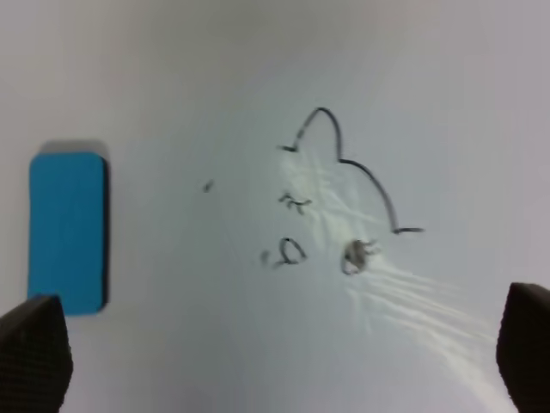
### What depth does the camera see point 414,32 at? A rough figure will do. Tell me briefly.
14 in.

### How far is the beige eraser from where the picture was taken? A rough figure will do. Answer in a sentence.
I can't find the beige eraser in this picture.

